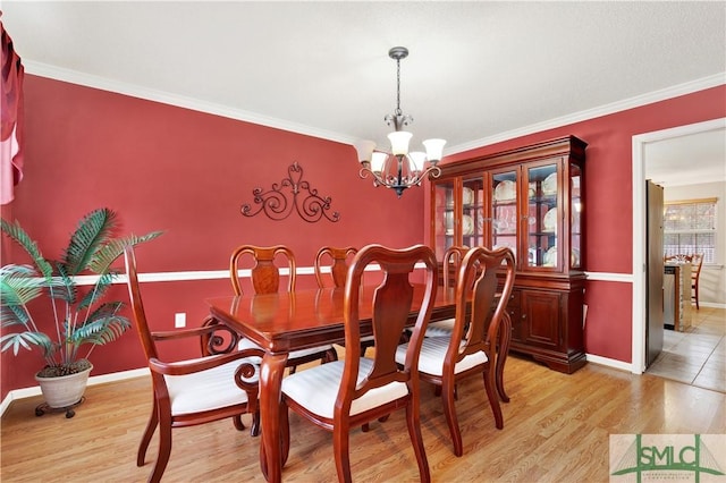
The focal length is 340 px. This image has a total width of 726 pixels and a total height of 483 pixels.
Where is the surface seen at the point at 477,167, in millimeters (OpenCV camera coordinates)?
(1172, -764, 3543)

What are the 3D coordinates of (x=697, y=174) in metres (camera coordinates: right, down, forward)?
(5.56, -1.12, 5.73)

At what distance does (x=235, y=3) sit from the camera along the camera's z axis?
1.77 metres

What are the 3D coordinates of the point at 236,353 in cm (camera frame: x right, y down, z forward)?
(-52, 46, 141)

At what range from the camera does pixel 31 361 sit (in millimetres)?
2359

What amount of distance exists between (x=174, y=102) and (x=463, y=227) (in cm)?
299

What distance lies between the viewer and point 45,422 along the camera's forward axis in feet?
6.68

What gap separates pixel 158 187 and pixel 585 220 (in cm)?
375

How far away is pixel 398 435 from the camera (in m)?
1.90

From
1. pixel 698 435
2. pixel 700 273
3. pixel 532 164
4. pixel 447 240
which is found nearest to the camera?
pixel 698 435

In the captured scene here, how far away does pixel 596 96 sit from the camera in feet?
9.35

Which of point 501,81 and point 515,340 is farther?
point 515,340

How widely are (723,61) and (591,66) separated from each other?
83 centimetres

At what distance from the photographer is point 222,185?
10.2 ft

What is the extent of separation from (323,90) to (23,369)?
290cm

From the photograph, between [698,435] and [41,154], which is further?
[41,154]

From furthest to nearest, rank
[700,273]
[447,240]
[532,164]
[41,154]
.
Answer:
[700,273]
[447,240]
[532,164]
[41,154]

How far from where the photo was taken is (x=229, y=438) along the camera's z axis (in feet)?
6.20

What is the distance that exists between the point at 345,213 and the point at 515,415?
8.33ft

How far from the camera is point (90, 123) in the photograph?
2.55 m

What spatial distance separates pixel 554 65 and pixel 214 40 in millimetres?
2213

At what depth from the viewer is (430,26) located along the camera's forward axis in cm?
194

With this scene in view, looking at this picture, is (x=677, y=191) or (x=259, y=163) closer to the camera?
(x=259, y=163)
